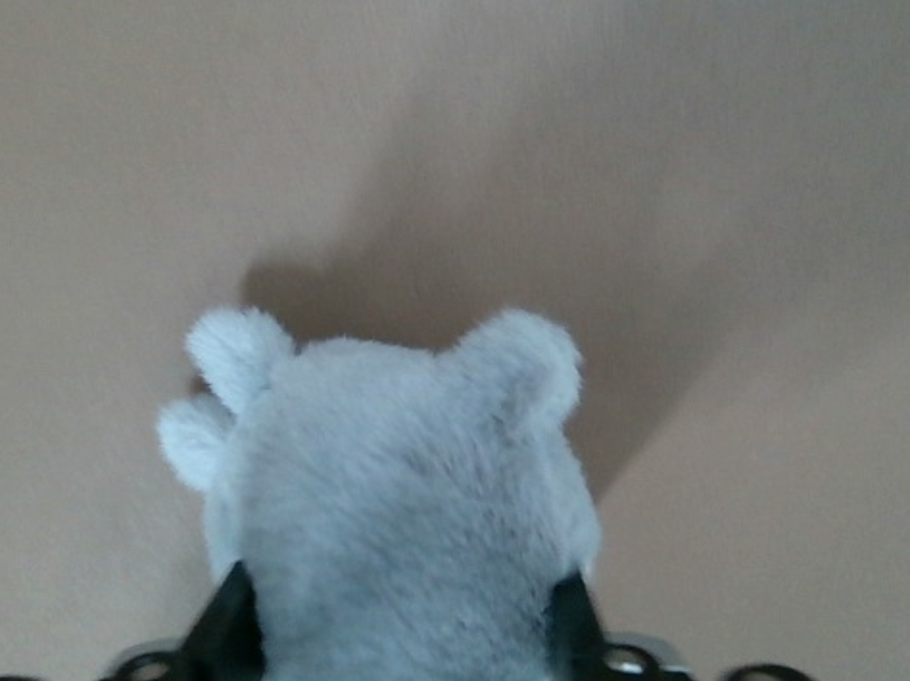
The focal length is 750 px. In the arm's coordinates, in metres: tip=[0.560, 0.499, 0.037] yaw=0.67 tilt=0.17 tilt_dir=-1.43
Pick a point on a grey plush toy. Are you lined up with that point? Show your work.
Grey plush toy: pixel (394, 528)
Going straight down, the gripper lands at: (404, 589)
Gap right in the picture ≈ 0.002 m
Gap up in the picture ≈ 0.028 m
Picture right, in the arm's axes = (cos(yaw), sin(yaw)) = (cos(0.67), sin(0.67)) = (0.784, 0.621)
Picture up, in the arm's axes = (-sin(yaw), cos(yaw)) = (-0.621, 0.784)
Move = gap right × picture right + gap up × picture up = 0.002 × (0.784, 0.621) + 0.028 × (-0.621, 0.784) = (-0.016, 0.023) m
Target = tip + move = (0.560, 0.499) + (-0.016, 0.023) = (0.544, 0.522) m
Length of the move = √((-0.016)² + 0.023²) = 0.028 m
Lined up (within 0.02 m)? 0.028 ≥ 0.02, so no
